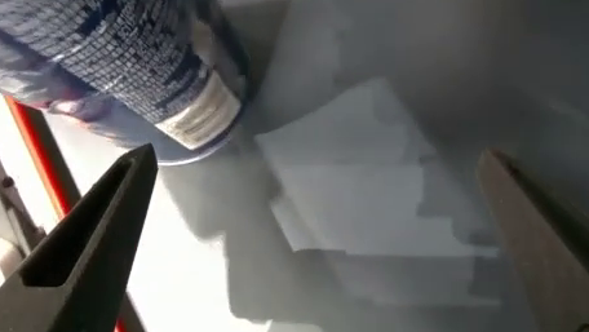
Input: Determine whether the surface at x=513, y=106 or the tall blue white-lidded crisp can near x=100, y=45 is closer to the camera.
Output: the tall blue white-lidded crisp can near x=100, y=45
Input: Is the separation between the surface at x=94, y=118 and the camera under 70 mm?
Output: no
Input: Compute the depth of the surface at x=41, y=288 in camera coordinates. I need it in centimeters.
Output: about 7.4 cm
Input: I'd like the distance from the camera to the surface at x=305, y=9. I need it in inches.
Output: about 7.5 in
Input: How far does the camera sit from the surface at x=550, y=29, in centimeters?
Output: about 17.9 cm
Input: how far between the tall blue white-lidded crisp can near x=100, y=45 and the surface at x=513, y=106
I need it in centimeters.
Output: about 15.6 cm
